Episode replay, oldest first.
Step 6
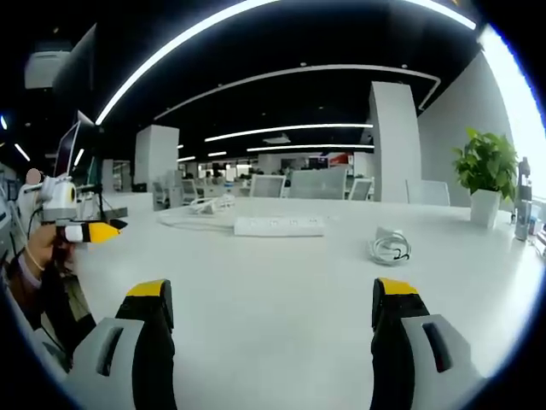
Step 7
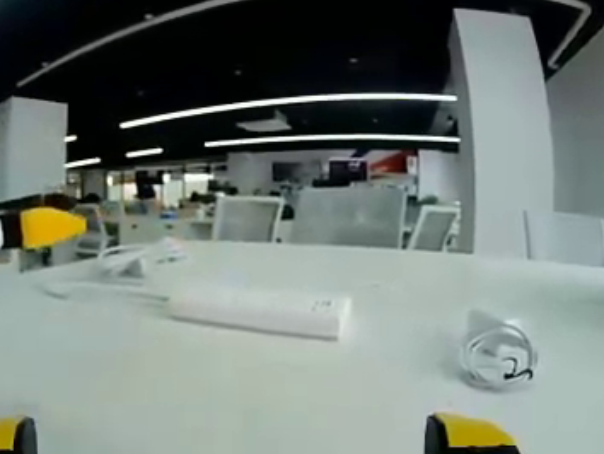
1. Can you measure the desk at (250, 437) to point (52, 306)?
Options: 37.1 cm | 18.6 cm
37.1 cm
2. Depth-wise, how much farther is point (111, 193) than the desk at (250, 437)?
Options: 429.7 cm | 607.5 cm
429.7 cm
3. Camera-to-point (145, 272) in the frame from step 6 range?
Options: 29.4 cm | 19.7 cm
19.7 cm
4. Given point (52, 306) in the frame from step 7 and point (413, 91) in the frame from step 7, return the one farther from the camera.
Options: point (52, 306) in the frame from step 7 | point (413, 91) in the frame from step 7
point (413, 91) in the frame from step 7
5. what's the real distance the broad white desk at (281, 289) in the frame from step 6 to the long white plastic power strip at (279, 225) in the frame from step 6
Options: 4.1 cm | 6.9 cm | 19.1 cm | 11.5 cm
19.1 cm
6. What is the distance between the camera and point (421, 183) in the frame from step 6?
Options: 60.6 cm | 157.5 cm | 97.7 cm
97.7 cm
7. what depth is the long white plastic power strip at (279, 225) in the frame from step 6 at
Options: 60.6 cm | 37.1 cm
37.1 cm
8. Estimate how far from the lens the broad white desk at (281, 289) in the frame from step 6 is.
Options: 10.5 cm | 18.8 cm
18.8 cm
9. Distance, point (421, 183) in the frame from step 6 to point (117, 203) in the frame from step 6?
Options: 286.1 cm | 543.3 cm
286.1 cm
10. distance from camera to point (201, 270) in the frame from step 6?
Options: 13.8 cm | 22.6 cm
22.6 cm
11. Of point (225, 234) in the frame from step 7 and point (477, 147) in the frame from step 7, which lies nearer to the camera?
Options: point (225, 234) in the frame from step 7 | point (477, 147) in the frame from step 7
point (225, 234) in the frame from step 7
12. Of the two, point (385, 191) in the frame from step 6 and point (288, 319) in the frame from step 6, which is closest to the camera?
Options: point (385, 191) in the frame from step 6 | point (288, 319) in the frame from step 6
point (288, 319) in the frame from step 6
